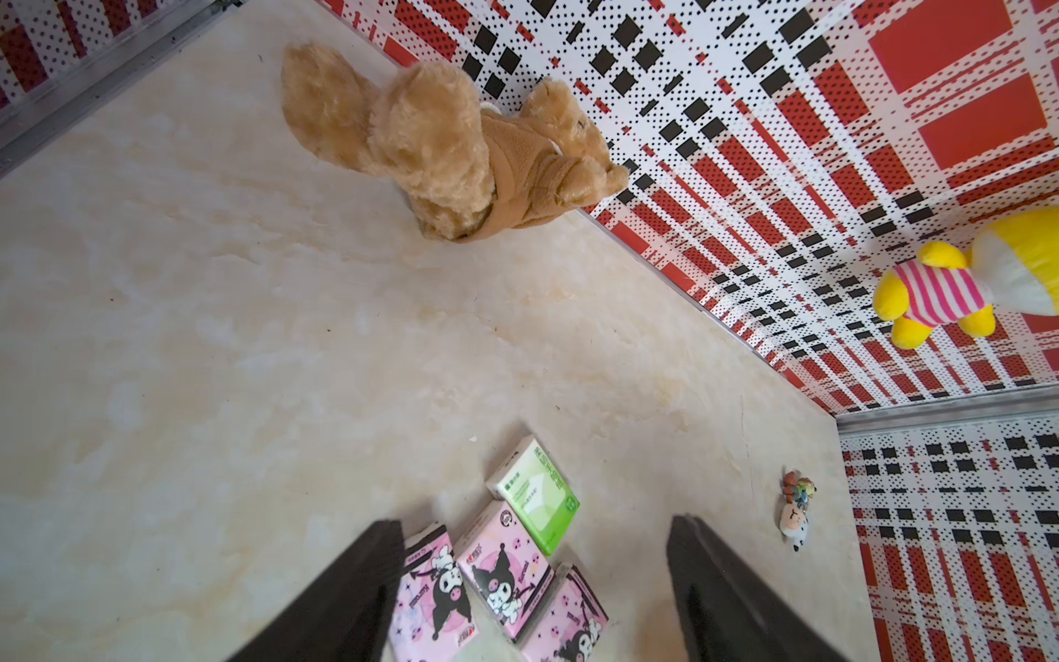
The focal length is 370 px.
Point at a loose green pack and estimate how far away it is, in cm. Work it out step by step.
Position in the image: (536, 496)
Edge pixels: (508, 458), (567, 528)
Size in the image = sqrt((567 - 508)^2 + (528 - 458)^2) = 92 px
Real size ≈ 7.8 cm
Depth = focal length * real size / size in the image = 370 * 7.8 / 92 = 31.4 cm
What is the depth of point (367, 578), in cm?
8.0
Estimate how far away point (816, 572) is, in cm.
57.6
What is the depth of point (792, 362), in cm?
75.1
